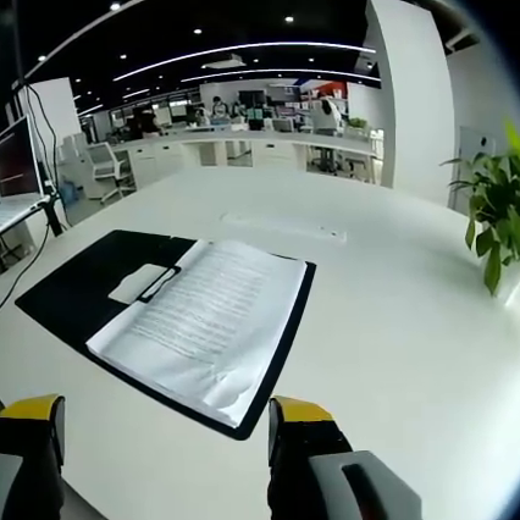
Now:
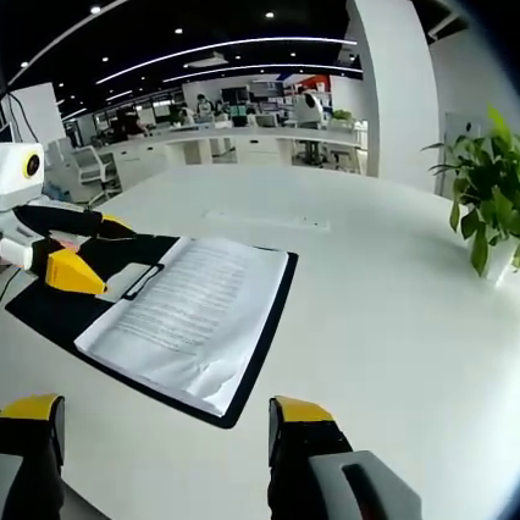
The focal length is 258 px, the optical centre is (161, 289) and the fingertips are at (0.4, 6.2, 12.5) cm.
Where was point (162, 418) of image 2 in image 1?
[175, 426]
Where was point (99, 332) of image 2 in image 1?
[113, 335]
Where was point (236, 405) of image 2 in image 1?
[251, 416]
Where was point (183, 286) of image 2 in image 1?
[201, 291]
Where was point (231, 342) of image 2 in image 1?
[249, 352]
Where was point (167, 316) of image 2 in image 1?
[184, 322]
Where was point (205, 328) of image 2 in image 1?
[223, 336]
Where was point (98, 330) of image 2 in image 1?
[111, 332]
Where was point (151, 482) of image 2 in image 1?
[161, 492]
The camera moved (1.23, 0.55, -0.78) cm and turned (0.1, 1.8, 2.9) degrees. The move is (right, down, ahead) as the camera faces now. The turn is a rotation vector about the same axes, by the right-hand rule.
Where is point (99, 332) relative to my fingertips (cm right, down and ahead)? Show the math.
In image 1: (113, 335)
Lens distortion: small
Corrected for the turn = (113, 335) rotated by (-0.1, -1.8, -2.9) degrees = (107, 338)
Shift in x = 107 - 99 = 8 px, too small to triangulate
Depth by eye ≈ 34.3 cm
Right of the camera ≈ -8.5 cm
Down from the camera ≈ 5.9 cm
Offset = (right, down, depth) - fingertips = (-8.5, 5.9, 34.3) - (0.4, 6.2, 12.5) = (-8.9, -0.3, 21.8) cm
Would closing now pinch that exact spot? no
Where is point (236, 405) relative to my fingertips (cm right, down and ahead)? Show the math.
In image 1: (251, 416)
Lens distortion: too large to triangulate
Depth by eye ≈ 22.7 cm
Right of the camera ≈ 7.3 cm
Down from the camera ≈ 11.4 cm
Offset = (right, down, depth) - fingertips = (7.3, 11.4, 22.7) - (0.4, 6.2, 12.5) = (6.9, 5.2, 10.2) cm
Would closing now pinch that exact spot? no
